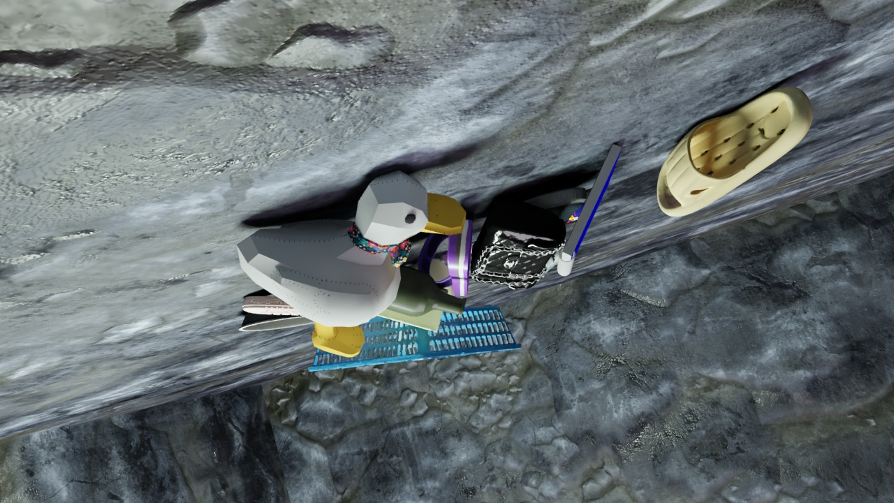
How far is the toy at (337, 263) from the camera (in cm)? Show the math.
Edge pixels: (266, 291), (459, 204)
True size across the line of sight ~ 25.2 cm
Apparent size = sqrt((459 - 266)**2 + (291 - 204)**2) = 212 px
Focal length ~ 640 px
Distance = focal length * true size / apparent size = 640 * 25.2 / 212 = 76.1 cm
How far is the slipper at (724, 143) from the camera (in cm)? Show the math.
Edge pixels: (656, 195), (808, 97)
True size across the line of sight ~ 24.9 cm
Apparent size = sqrt((808 - 656)**2 + (195 - 97)**2) = 181 px
Distance = focal length * true size / apparent size = 640 * 24.9 / 181 = 88.0 cm
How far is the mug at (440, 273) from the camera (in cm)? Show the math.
Edge pixels: (439, 259), (448, 294)
True size across the line of sight ~ 7.3 cm
Apparent size = sqrt((448 - 439)**2 + (294 - 259)**2) = 36 px
Distance = focal length * true size / apparent size = 640 * 7.3 / 36 = 129.8 cm
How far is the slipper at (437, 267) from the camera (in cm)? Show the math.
Edge pixels: (466, 220), (466, 297)
True size across the line of sight ~ 12.4 cm
Apparent size = 297 - 220 = 77 px
Distance = focal length * true size / apparent size = 640 * 12.4 / 77 = 103.1 cm
